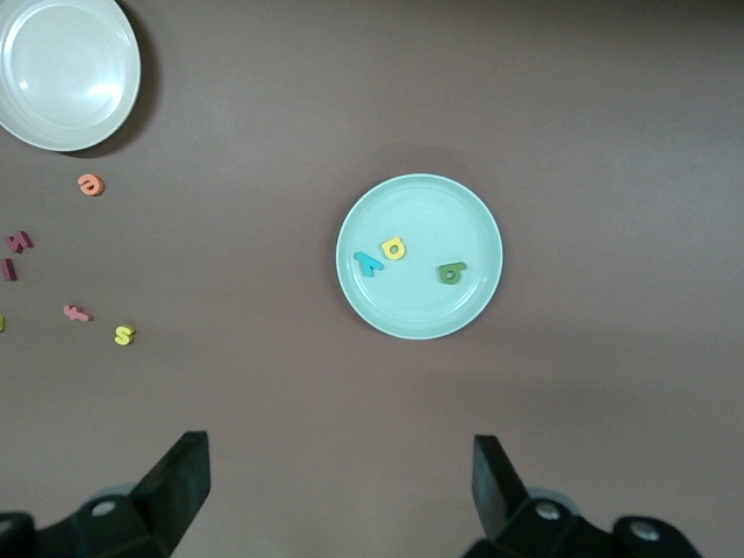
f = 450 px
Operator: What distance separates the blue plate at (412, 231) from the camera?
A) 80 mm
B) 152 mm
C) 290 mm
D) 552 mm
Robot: D
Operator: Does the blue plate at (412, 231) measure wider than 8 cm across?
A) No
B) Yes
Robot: B
